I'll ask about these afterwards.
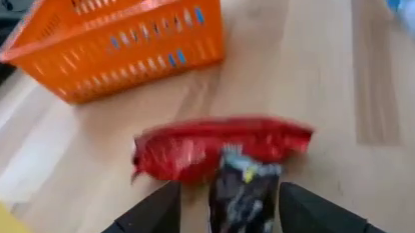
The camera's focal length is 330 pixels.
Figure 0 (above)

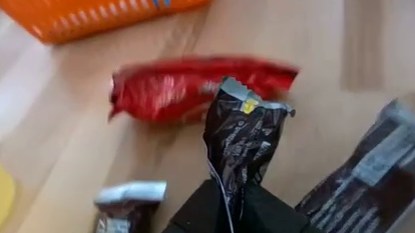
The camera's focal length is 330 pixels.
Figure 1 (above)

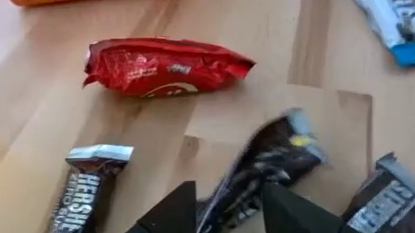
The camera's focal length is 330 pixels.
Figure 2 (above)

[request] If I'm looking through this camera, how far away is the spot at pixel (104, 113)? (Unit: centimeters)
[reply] 17.4
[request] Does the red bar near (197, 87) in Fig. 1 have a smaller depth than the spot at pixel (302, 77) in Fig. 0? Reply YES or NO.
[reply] YES
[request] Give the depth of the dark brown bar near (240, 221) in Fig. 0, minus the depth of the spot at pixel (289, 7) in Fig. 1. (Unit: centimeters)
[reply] -7.8
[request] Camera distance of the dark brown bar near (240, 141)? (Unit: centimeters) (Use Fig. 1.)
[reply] 10.6
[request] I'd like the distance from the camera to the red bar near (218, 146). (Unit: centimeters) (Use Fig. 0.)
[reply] 14.6
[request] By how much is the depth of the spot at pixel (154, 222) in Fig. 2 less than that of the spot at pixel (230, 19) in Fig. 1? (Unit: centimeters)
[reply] 13.2
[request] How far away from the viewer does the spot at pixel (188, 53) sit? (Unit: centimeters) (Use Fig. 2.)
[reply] 16.3
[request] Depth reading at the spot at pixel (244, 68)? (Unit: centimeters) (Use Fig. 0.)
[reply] 21.7
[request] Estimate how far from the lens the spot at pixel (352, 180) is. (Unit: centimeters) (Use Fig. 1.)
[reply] 10.8
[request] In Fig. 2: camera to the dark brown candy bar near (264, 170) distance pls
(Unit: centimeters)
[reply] 13.1
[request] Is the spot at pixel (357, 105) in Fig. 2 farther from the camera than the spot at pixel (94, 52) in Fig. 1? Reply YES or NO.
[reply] NO
